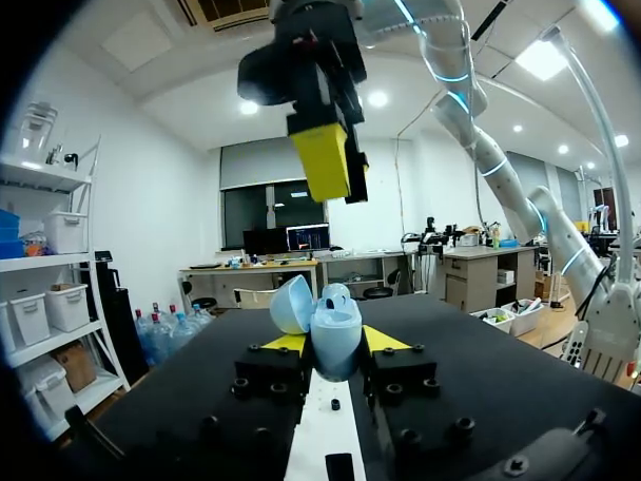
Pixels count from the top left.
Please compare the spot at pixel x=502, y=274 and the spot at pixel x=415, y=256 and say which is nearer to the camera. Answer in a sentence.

The spot at pixel x=502, y=274 is closer to the camera.

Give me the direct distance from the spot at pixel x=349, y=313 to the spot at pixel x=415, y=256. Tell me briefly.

Close to 2.62 m.

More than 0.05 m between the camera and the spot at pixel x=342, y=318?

yes

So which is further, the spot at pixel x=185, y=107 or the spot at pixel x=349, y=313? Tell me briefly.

The spot at pixel x=185, y=107, by depth.

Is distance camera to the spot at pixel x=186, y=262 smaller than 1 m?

no

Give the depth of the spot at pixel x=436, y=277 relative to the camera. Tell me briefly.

Approximately 2.01 m.

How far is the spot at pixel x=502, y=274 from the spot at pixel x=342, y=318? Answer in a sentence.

I'd say 2.29 m.

